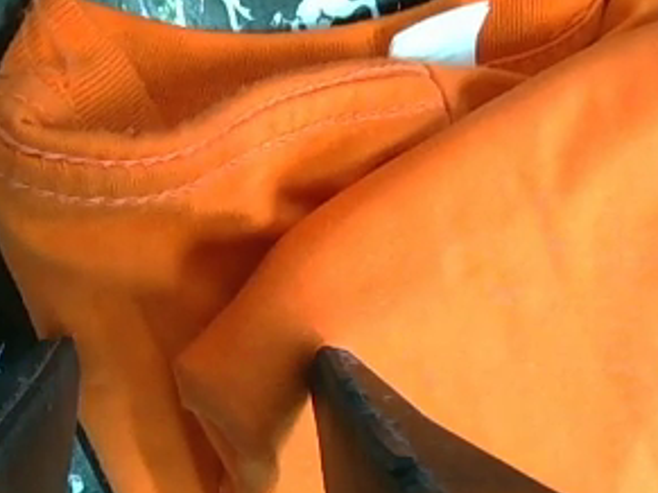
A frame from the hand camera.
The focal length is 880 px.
distance from the white neck label located at (444, 30) to the spot at pixel (308, 385) is roughly 81 millimeters
Out of the white neck label located at (444, 30) and the spot at pixel (168, 145), closest to the camera is the spot at pixel (168, 145).
Comparing how far the spot at pixel (276, 53) and the spot at pixel (518, 351) are from the camera, the nearer is the spot at pixel (276, 53).
The spot at pixel (475, 274) lies at roughly 176 millimeters from the camera.
Measured from the camera, the spot at pixel (308, 385) is 151 millimeters away.
